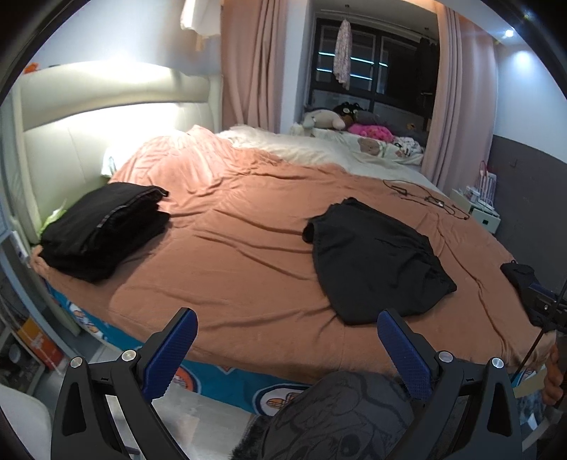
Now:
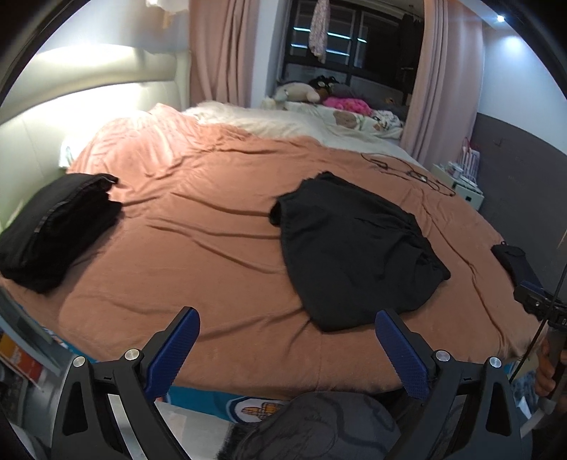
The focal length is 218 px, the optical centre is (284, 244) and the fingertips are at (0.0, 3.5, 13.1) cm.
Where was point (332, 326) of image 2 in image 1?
[353, 321]
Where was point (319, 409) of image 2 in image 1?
[346, 378]
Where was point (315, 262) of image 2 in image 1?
[341, 272]
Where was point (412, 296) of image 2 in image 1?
[420, 302]
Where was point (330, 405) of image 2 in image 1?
[355, 375]
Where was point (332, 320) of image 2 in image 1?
[353, 316]
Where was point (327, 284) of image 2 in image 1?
[350, 289]
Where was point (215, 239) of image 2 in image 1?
[257, 251]
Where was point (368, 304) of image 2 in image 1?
[383, 305]
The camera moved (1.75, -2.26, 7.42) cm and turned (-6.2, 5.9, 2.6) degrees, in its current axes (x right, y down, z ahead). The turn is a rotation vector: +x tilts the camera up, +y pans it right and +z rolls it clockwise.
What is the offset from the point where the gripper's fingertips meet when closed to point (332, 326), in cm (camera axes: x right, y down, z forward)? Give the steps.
Match in image 1: (353, 321)
Lens distortion: small
Corrected for the turn = (353, 321) rotated by (6.2, -5.9, -2.6) degrees = (330, 291)
Disparity in y = 291 − 326 = -35 px
Pixels from centre = 291 − 244 = 47 px
Depth = (focal length × move down − pixels from centre × move ahead) / disparity = (218 × (-2.26) − 47 × 7.42) / (-35) = (-492.68 − 348.74) / (-35) = -841.42 / (-35) = 24.0 cm
Right of the camera ≈ 5.7 cm
Down from the camera ≈ 9.7 cm
From the fingertips = (right, down, depth) − fingertips = (5.7, 9.7, 24.0) − (0.0, 3.5, 13.1) = (5.7, 6.2, 10.9) cm
Between the fingers? no
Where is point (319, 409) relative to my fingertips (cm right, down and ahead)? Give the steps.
Match in image 1: (346, 378)
Lens distortion: too large to triangulate
Depth ≈ 15.6 cm
Right of the camera ≈ 3.2 cm
Down from the camera ≈ 15.2 cm
From the fingertips = (right, down, depth) − fingertips = (3.2, 15.2, 15.6) − (0.0, 3.5, 13.1) = (3.2, 11.7, 2.5) cm
Between the fingers? no
